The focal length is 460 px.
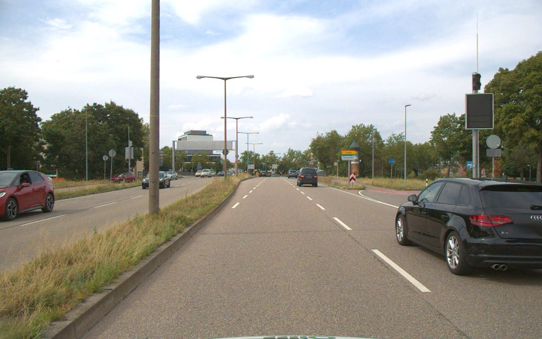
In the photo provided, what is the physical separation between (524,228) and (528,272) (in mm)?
523

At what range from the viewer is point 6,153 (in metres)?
65.2

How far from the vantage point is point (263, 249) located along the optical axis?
8.72 metres

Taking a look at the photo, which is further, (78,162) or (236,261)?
(78,162)

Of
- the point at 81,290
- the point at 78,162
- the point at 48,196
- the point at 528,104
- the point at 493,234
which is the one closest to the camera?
the point at 81,290

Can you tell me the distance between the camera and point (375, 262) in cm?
766

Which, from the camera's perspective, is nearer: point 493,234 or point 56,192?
point 493,234

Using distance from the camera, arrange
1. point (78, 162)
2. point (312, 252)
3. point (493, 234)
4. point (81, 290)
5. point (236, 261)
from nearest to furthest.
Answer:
point (81, 290) → point (493, 234) → point (236, 261) → point (312, 252) → point (78, 162)

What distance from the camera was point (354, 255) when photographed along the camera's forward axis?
817cm

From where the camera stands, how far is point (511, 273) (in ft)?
19.0

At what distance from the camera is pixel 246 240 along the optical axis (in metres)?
9.73

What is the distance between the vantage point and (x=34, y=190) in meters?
15.9

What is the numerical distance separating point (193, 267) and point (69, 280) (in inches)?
99.4

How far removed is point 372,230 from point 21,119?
191 ft

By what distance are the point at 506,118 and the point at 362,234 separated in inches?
1355

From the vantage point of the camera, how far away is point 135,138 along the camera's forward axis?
255 feet

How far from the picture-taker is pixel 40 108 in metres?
58.2

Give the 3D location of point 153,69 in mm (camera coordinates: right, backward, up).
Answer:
(-2706, -10133, 2070)

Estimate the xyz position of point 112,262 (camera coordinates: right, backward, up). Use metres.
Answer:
(-1.98, -5.54, -1.11)

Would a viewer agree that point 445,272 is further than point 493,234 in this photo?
Yes

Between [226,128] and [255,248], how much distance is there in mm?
36774

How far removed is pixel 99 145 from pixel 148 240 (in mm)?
68950

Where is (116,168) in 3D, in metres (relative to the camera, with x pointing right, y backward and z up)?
(-26.11, -74.98, -0.29)
